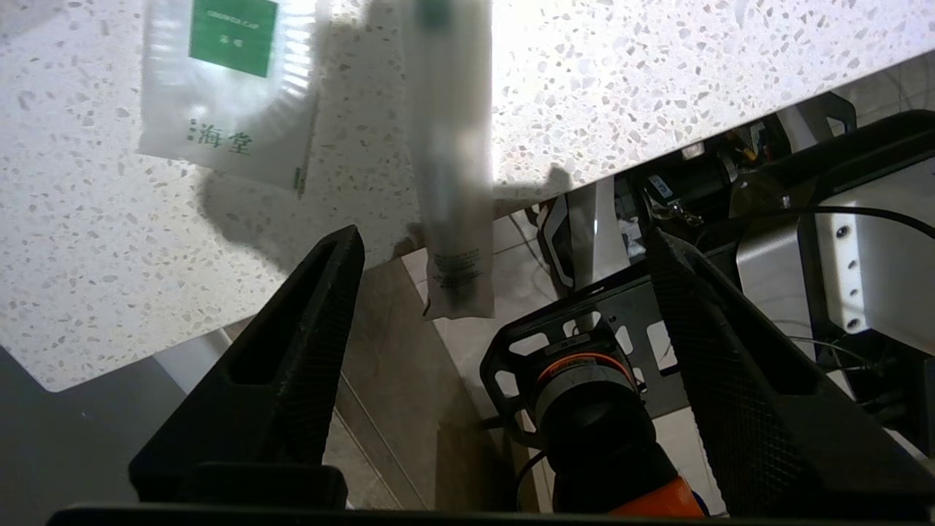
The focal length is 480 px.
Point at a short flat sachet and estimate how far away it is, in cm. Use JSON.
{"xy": [229, 88], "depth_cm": 18.8}
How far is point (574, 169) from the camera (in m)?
0.22
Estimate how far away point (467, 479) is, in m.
1.06
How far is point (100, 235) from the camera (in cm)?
22.3
